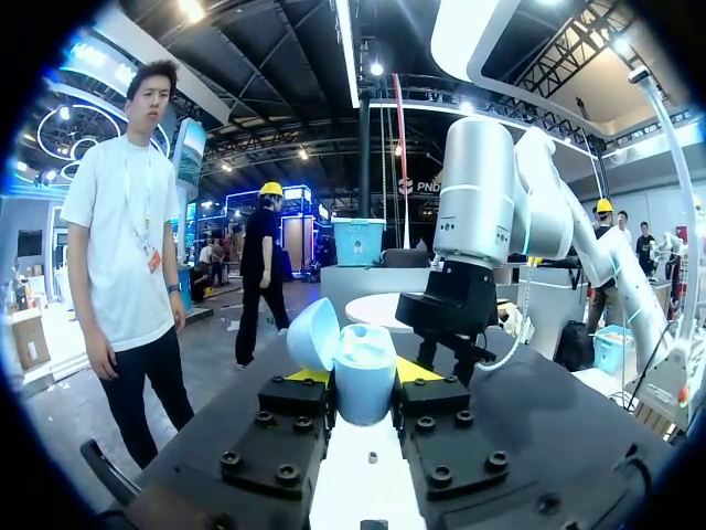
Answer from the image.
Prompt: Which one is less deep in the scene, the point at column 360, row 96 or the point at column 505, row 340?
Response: the point at column 505, row 340

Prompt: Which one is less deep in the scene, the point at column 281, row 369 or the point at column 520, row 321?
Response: the point at column 281, row 369

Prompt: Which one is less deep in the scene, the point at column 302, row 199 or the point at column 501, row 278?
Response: the point at column 501, row 278

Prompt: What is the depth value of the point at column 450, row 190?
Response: 24.4cm

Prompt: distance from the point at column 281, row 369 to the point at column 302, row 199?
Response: 567.4cm

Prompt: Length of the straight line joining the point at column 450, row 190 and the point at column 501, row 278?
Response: 267.8cm

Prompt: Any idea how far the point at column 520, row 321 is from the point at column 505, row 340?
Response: 89.3cm

